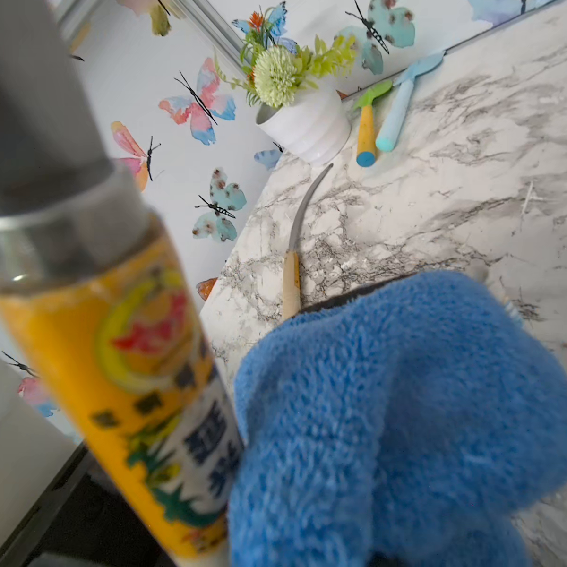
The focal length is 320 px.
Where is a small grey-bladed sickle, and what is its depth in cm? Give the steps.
Location: (301, 211)
Opposite edges: (287, 249), (321, 171)
Size in pixels = sqrt((321 - 287)^2 + (249 - 171)^2) = 85 px
Physical size: about 14.0 cm
Depth = focal length * physical size / size in pixels = 320 * 14.0 / 85 = 52.7 cm
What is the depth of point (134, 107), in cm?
57.6
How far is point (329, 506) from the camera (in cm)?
5.3
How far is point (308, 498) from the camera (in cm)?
5.3
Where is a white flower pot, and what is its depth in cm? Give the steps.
Location: (311, 124)
Opposite edges: (274, 140), (345, 115)
Size in pixels = sqrt((345 - 274)^2 + (140 - 115)^2) = 75 px
Physical size: about 11.6 cm
Depth = focal length * physical size / size in pixels = 320 * 11.6 / 75 = 49.5 cm
